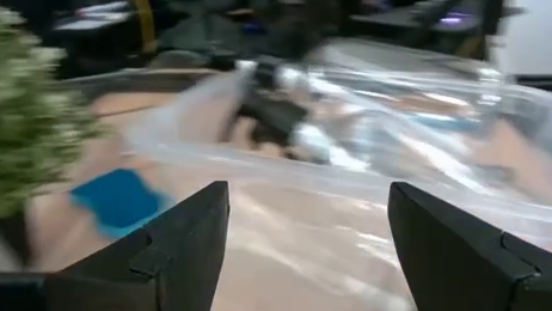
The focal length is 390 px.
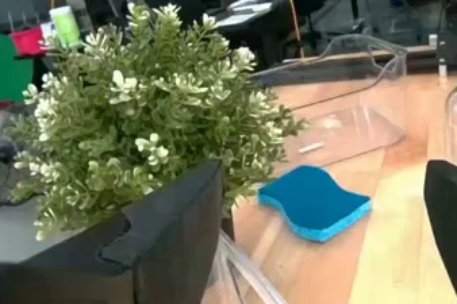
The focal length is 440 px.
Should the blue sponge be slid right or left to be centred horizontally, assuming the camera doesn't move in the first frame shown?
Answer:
right
